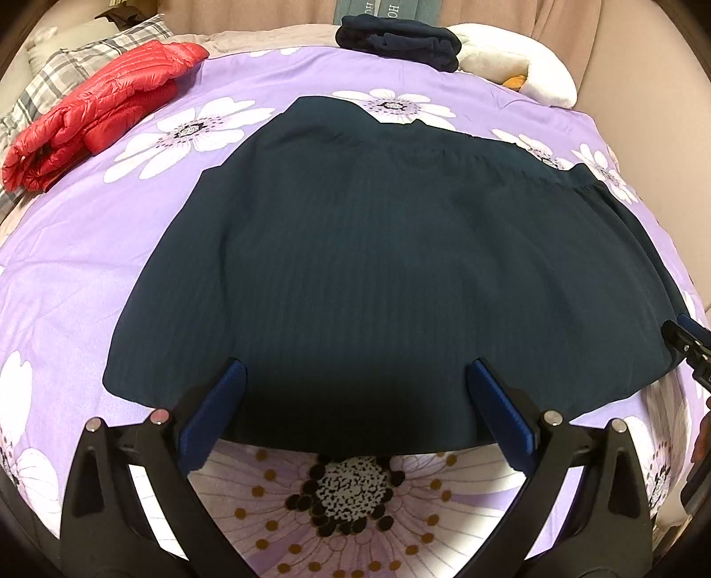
How far away from the viewer does the spot at pixel 237,128 sit? -> 310 millimetres
Checking: how far is the spot at pixel 392,284 from my camera right now? -> 133 millimetres
depth of the large dark navy garment @ 400,276 -> 136 millimetres
